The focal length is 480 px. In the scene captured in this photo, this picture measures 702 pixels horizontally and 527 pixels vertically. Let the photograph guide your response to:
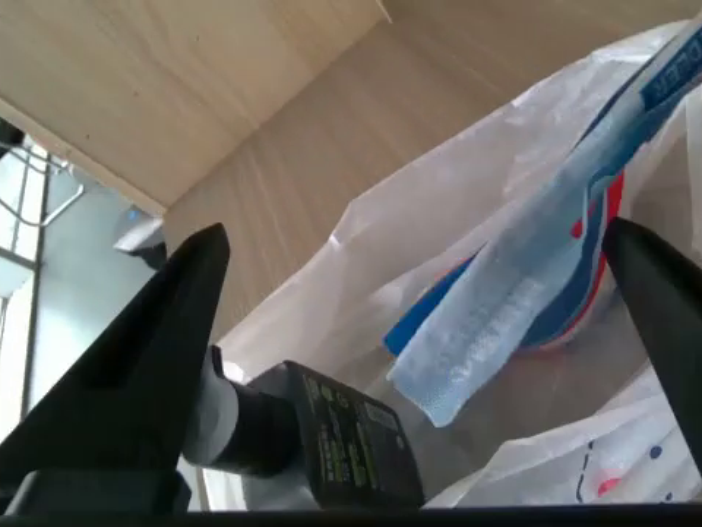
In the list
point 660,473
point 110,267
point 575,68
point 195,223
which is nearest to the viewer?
point 660,473

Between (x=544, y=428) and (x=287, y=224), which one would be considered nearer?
(x=544, y=428)

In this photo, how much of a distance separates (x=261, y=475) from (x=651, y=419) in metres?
0.141

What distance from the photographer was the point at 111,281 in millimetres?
2086

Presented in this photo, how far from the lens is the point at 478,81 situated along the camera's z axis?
0.375 m

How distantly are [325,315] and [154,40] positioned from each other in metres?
0.317

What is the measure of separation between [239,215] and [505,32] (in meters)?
0.287

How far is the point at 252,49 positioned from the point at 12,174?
299.9 cm

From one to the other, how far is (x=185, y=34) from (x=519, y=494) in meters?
0.456

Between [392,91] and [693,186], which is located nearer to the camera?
[693,186]

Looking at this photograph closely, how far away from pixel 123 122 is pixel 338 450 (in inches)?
16.53

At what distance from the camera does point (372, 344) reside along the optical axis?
0.302m

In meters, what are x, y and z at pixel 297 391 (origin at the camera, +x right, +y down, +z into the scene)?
(-0.021, 0.052, 0.195)

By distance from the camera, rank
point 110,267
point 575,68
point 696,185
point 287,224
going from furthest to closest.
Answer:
point 110,267
point 287,224
point 575,68
point 696,185

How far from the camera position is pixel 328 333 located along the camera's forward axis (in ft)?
1.000

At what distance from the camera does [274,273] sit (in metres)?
0.397

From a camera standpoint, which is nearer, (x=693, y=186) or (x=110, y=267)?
(x=693, y=186)

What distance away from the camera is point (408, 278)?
0.287 meters

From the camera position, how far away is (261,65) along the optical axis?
0.483 m

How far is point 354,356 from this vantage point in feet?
0.998

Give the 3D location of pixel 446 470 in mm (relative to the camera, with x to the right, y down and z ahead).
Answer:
(50, 107, 245)

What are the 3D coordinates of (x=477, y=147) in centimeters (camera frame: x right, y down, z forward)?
(7.7, -7.1, 28.7)

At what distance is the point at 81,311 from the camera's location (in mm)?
2114
